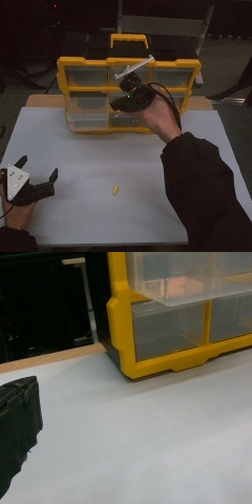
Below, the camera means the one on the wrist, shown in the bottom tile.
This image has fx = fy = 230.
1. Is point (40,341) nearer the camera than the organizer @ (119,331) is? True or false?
false
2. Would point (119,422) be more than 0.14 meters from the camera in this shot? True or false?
true
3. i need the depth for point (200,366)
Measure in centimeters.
34.4
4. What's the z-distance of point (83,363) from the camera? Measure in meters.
0.389
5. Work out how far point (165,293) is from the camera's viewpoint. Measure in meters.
0.223
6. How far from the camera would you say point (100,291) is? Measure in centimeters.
30.8
